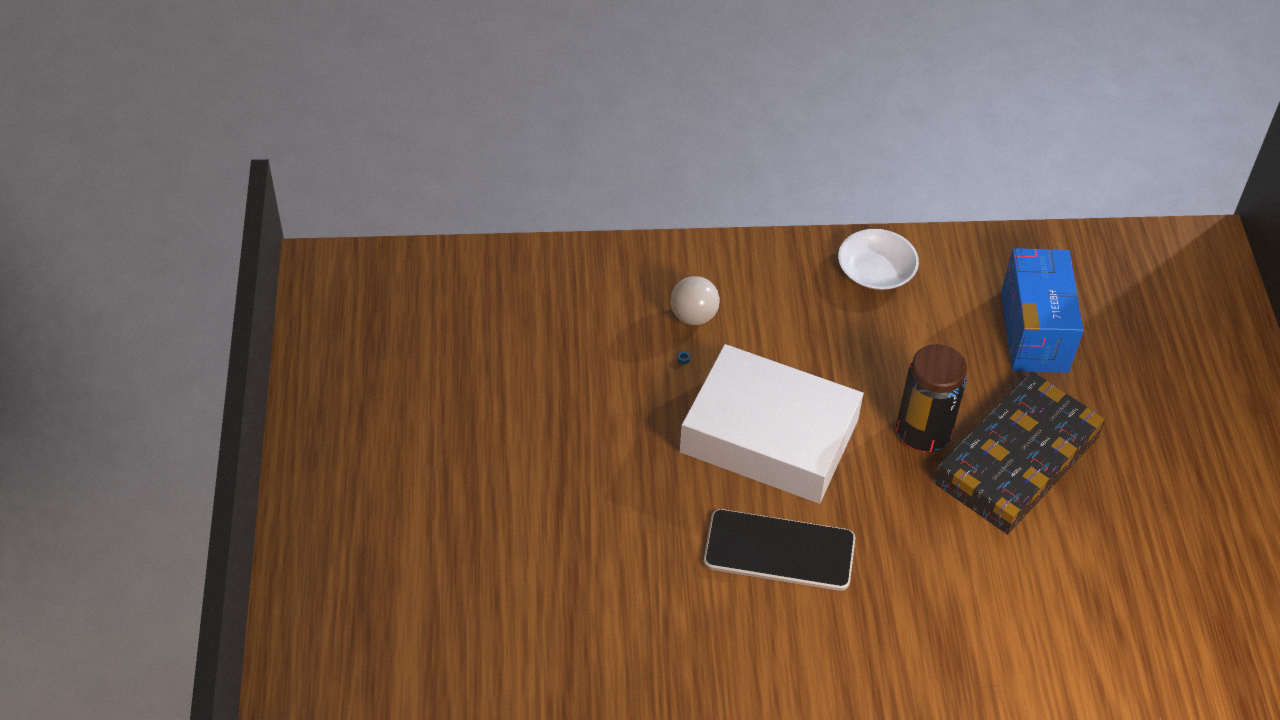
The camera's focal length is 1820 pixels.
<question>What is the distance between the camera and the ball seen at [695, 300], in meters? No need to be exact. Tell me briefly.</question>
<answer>Estimated at 2.1 m.</answer>
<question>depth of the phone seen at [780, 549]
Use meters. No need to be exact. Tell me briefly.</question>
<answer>That's 1.9 m.</answer>
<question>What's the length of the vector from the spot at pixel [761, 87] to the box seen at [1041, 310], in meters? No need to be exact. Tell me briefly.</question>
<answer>1.7 m</answer>
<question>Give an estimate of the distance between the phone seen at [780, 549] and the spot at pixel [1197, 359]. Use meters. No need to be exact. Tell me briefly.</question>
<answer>Just about 0.6 m.</answer>
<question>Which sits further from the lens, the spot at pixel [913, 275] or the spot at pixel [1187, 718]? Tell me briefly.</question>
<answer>That's the spot at pixel [913, 275].</answer>
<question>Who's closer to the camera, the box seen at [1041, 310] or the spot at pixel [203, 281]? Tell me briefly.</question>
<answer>Going with the box seen at [1041, 310].</answer>
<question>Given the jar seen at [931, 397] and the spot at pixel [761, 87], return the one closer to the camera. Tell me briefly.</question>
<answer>It's the jar seen at [931, 397].</answer>
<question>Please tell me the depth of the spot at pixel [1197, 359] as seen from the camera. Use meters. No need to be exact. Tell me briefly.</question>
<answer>2.1 m.</answer>
